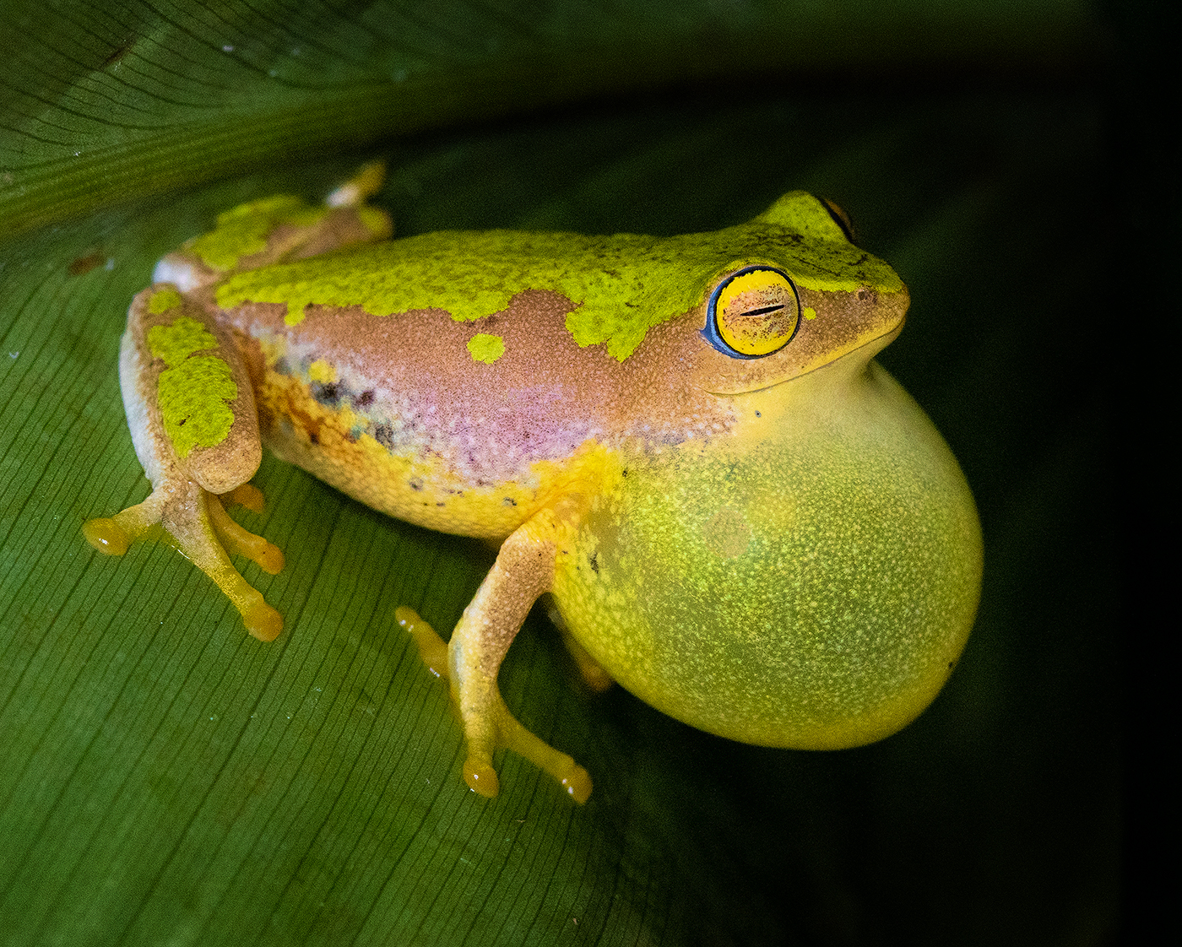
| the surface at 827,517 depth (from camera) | 4.7cm |
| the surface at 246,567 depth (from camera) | 5.0cm |
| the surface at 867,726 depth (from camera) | 5.0cm |
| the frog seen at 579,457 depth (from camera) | 4.9cm |
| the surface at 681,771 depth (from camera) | 5.4cm |
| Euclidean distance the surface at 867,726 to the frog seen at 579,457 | 1.4cm |
